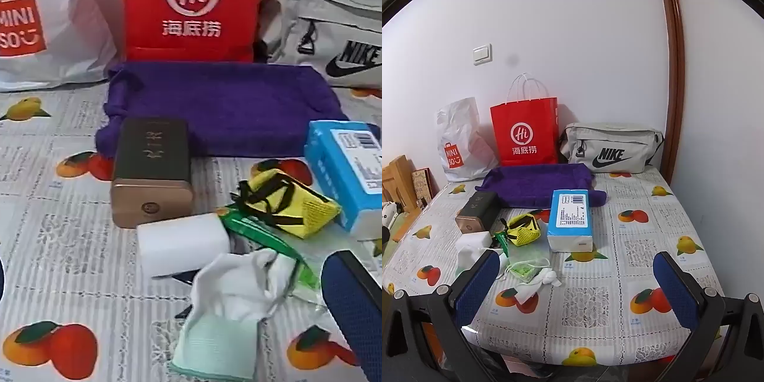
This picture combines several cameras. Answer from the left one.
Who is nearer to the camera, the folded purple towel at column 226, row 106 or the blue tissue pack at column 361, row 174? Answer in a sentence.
Of the folded purple towel at column 226, row 106 and the blue tissue pack at column 361, row 174, the one in front from the camera's view is the blue tissue pack.
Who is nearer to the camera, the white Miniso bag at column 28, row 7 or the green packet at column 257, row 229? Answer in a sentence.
Of the white Miniso bag at column 28, row 7 and the green packet at column 257, row 229, the one in front from the camera's view is the green packet.
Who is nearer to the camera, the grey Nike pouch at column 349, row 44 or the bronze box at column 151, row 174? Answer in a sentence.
Of the grey Nike pouch at column 349, row 44 and the bronze box at column 151, row 174, the one in front from the camera's view is the bronze box.
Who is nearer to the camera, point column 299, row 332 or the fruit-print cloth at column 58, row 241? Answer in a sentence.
Of point column 299, row 332 and the fruit-print cloth at column 58, row 241, the one in front from the camera's view is point column 299, row 332.
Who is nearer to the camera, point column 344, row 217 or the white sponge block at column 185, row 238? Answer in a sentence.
Of point column 344, row 217 and the white sponge block at column 185, row 238, the one in front from the camera's view is the white sponge block at column 185, row 238.
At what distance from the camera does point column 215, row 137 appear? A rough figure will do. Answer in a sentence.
In this image, the depth of point column 215, row 137 is roughly 19 in.
